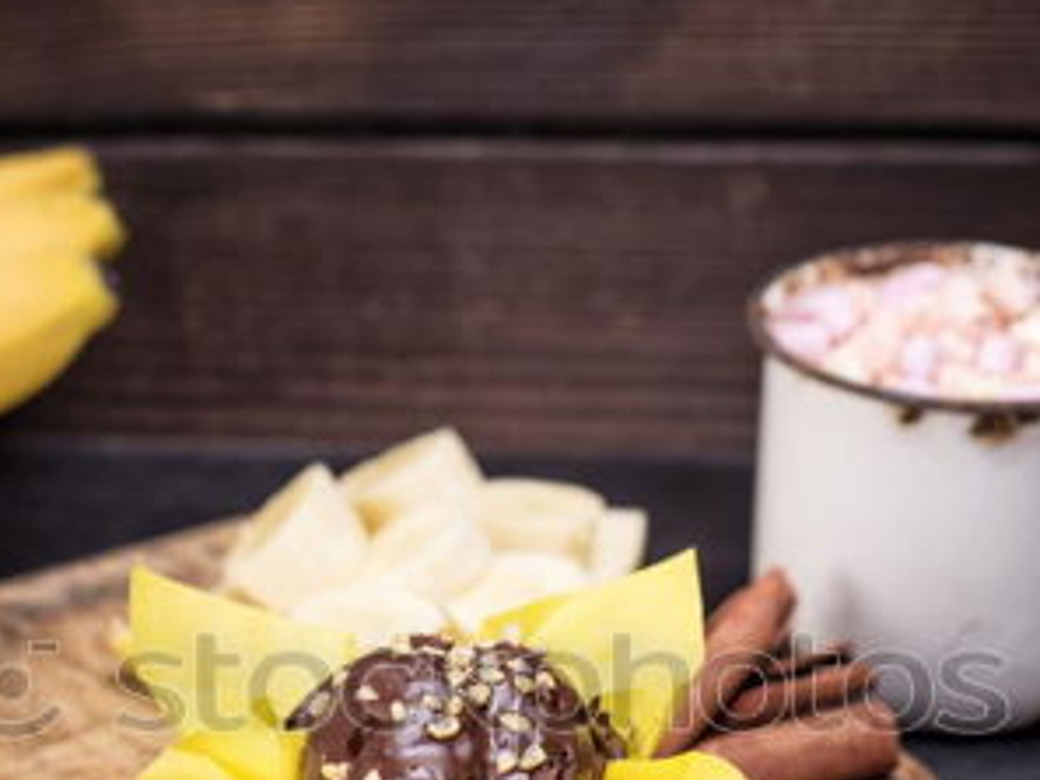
camera range to the spot at [663, 145]	913 millimeters
measured distance the sliced banana piece @ [372, 613] to the cinnamon stick @ [814, 750]	103 millimeters
closer to camera (the cinnamon stick @ [814, 750] vs the spot at [516, 309])	the cinnamon stick @ [814, 750]
the spot at [908, 484] or the spot at [723, 232] in front	the spot at [908, 484]
